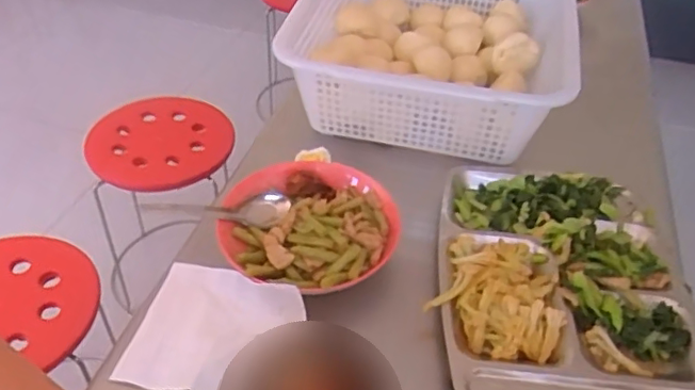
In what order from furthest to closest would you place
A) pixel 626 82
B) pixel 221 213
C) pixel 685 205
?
pixel 685 205 → pixel 626 82 → pixel 221 213

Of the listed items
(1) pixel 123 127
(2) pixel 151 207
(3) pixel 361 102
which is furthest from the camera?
(2) pixel 151 207

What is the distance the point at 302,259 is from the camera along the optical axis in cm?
62.0

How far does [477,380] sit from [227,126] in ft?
2.958

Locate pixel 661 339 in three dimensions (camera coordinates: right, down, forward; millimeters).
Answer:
(296, 136, 580)

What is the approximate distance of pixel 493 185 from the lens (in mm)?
755

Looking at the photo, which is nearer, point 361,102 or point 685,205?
point 361,102

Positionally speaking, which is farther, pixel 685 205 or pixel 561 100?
pixel 685 205

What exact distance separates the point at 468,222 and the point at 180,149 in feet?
2.457

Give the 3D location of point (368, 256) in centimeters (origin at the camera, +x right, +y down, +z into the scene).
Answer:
(2.1, 6.3, 62.9)

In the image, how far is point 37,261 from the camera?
102.8cm

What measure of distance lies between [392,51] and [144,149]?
61.2 centimetres

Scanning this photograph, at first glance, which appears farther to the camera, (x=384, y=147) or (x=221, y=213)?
(x=384, y=147)

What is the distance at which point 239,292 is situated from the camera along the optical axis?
2.042 feet

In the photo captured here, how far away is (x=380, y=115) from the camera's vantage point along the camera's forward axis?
771mm

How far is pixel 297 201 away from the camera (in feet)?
2.259

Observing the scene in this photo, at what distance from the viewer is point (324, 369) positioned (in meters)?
0.491

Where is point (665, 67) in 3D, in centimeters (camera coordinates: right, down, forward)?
(132.0, -53.0, 254.1)

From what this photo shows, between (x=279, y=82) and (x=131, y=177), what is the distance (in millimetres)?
1031

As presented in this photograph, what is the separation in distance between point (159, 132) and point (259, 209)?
70.3 centimetres

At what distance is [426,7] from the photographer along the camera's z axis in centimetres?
104.0

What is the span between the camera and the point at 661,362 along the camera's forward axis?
0.589 metres

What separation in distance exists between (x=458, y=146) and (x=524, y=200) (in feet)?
0.366
